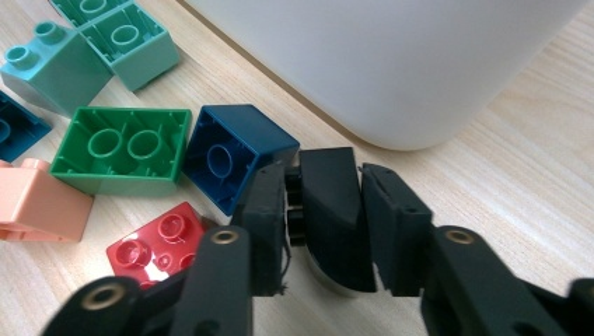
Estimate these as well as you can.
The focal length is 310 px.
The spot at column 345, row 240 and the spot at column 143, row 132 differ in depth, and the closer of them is the spot at column 345, row 240.
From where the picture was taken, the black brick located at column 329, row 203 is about 9.0 cm away.
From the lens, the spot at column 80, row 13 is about 16.1 cm away.
